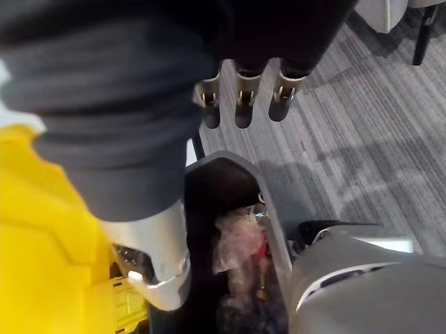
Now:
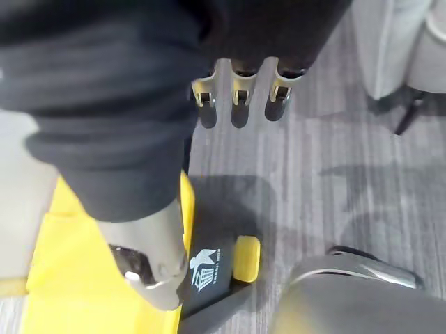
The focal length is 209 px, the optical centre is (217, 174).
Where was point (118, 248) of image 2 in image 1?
on the gripper
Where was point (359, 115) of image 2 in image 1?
[368, 62]
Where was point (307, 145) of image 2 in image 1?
[328, 111]
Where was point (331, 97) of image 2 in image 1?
[330, 60]
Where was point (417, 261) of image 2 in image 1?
out of view
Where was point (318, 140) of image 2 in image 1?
[337, 102]
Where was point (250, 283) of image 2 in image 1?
hidden
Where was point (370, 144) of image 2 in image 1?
[393, 83]
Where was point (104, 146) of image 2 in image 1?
on the gripper
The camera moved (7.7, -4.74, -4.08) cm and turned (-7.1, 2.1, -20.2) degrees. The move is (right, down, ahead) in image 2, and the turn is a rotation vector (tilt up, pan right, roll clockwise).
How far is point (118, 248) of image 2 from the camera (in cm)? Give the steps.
Same point in image 1: it moves with the camera, so can't triangulate
Depth by eye ≈ 6.8 cm
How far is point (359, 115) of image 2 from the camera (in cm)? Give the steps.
Same point in image 1: (368, 62)
Lens distortion: small
Without the rotation = (368, 62) rotated by (7.1, -2.1, 20.2) degrees = (400, 92)
Shift in x = 400 − 359 = 41 px
Pixels from centre = 400 − 217 = 183 px
Depth = (focal length × move right − pixels from centre × move ahead) ÷ shift = (209 × 7.7 − 183 × (-4.08)) ÷ 41 = (1609.3 − (-746.64)) ÷ 41 = 2355.94 ÷ 41 = 57.5 cm
